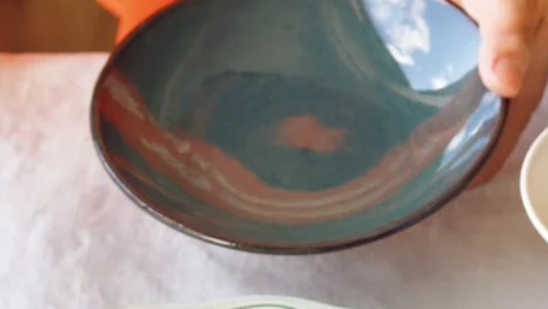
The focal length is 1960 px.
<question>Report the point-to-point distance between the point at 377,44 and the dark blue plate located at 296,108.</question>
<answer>0.048 m</answer>
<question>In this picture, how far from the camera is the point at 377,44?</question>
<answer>0.901 m</answer>
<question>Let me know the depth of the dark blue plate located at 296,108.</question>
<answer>0.896 m</answer>
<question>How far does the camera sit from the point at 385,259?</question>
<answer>0.874 m</answer>
